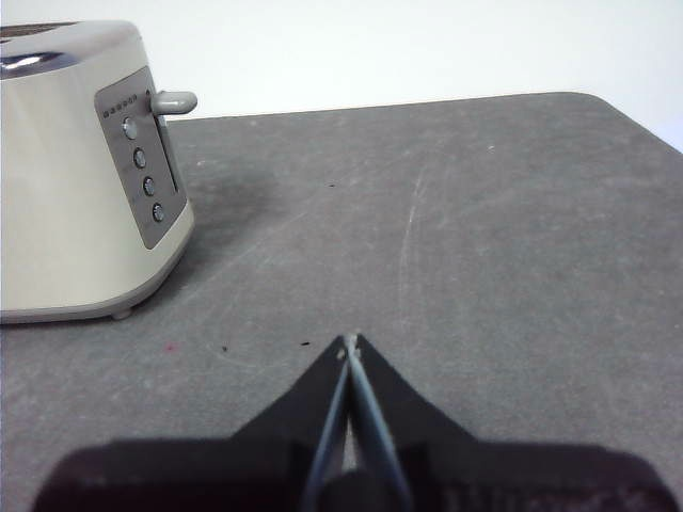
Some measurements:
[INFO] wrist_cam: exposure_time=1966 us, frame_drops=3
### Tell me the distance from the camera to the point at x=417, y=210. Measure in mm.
451 mm

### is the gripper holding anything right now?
No, it's empty.

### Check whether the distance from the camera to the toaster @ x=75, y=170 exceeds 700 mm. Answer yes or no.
no

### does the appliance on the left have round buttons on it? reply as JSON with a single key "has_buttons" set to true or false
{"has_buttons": true}

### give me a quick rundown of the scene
A cream toaster with a grey control panel sits at the left on a dark grey, lightly scratched surface. The dark gripper fingers show at the bottom, and the background is plain white. The rest of the surface is mostly bare apart from a few small specks.

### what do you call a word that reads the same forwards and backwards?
A palindrome.

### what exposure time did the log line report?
1966 us

